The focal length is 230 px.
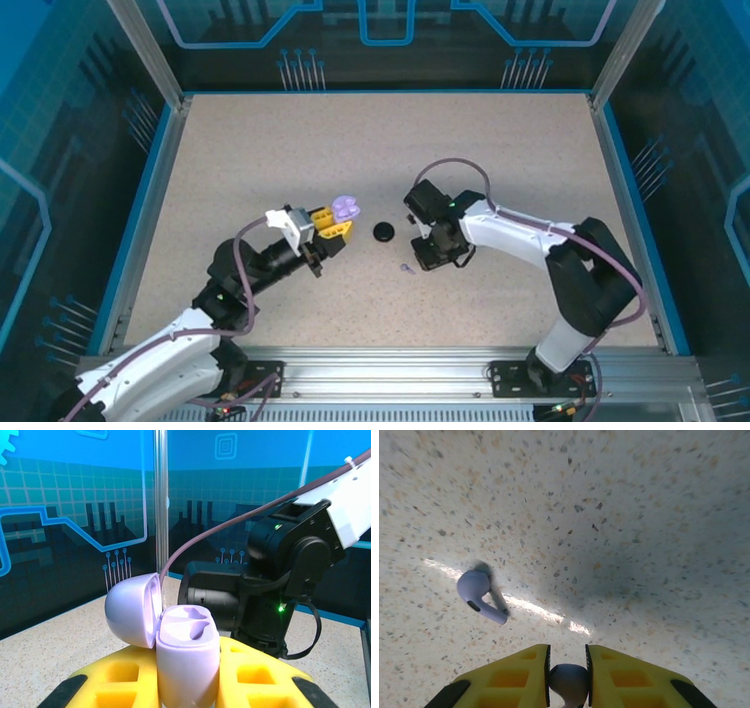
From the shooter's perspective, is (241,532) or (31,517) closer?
(31,517)

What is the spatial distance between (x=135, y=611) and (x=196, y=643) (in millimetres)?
20

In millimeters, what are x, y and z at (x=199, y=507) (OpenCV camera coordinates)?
(53, -225, 836)

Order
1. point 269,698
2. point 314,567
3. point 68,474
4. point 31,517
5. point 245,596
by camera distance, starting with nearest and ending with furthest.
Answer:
1. point 269,698
2. point 314,567
3. point 245,596
4. point 31,517
5. point 68,474

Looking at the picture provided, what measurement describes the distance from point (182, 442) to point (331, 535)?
747 mm

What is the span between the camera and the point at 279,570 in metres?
0.206

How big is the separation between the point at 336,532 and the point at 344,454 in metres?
0.519

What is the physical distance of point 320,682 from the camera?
1.364 feet

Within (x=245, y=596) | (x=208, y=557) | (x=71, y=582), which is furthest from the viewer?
(x=208, y=557)

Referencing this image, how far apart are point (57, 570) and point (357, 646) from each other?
30.88 inches

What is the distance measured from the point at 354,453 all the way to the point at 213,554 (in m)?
0.492

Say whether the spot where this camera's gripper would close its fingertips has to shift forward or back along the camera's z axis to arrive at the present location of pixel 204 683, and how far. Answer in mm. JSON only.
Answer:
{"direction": "back", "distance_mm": 28}

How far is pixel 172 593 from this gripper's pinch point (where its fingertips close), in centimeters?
67.5

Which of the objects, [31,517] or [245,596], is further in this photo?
[31,517]

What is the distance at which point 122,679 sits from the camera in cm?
6.8

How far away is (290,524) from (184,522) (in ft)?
2.330

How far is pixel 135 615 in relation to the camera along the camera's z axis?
6.6 centimetres

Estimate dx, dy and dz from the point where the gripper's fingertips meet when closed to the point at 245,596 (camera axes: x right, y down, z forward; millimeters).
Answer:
(59, -7, 130)

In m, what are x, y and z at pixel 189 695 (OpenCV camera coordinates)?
(0.001, 0.037, 0.065)

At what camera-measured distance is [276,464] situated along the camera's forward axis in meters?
0.658

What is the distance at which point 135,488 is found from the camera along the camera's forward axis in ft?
2.636

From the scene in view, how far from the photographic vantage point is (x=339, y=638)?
53.9cm

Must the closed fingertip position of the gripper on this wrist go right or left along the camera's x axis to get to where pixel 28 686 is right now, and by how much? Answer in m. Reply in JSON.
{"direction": "left", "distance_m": 0.282}

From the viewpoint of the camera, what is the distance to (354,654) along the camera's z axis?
19.20 inches

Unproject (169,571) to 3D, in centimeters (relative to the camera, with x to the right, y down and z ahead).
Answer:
(-7.0, 1.3, 100.2)

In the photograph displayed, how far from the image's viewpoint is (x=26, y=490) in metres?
0.530

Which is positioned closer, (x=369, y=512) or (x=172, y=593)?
(x=369, y=512)
